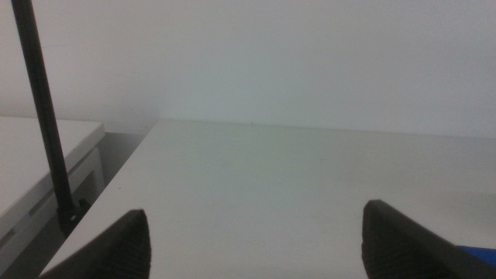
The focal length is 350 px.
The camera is 26.0 cm above the table.
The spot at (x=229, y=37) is 16.3 cm above the table.
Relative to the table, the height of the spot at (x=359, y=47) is 15.5 cm.
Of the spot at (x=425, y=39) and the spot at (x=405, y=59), the spot at (x=405, y=59) is lower.
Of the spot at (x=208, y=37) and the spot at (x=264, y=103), the spot at (x=208, y=37) is higher.
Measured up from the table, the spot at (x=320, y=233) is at 0.0 cm.
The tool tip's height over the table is 18.3 cm.
